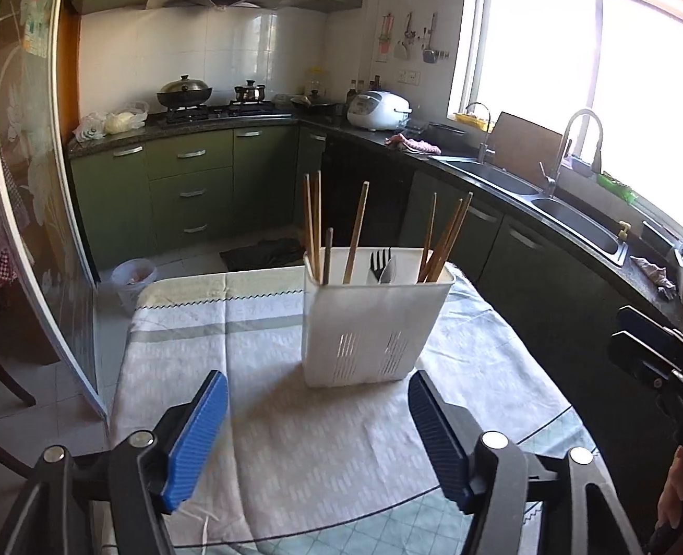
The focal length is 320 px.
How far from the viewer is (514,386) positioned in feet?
1.319

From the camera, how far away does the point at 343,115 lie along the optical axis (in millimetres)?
1862

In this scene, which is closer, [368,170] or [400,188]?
[400,188]

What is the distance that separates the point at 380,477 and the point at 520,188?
1307 millimetres

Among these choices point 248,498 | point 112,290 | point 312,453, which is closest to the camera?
point 248,498

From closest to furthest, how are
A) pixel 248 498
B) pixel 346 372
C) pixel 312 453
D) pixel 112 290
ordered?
pixel 248 498 → pixel 312 453 → pixel 346 372 → pixel 112 290

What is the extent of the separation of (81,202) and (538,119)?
2.315 metres

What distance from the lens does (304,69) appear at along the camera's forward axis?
203.0 centimetres

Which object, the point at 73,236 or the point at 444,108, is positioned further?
the point at 444,108

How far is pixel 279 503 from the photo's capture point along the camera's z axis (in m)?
0.245

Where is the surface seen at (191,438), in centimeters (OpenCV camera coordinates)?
(-4.4, 4.7, 7.8)

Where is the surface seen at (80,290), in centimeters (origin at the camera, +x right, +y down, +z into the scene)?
(-116.7, 4.1, 108.9)

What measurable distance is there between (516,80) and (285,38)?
156.1 cm

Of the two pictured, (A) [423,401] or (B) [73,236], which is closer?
(A) [423,401]

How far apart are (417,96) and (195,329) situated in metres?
1.811

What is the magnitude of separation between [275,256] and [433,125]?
1.170 meters

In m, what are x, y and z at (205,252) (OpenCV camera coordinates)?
(-0.831, -0.163, 1.843)

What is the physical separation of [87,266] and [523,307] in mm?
1964

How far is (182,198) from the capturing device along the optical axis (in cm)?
156.4

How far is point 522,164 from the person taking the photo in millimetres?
1236

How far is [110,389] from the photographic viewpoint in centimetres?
97.9

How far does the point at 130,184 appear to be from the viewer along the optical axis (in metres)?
1.331

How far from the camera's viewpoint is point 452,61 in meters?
1.389
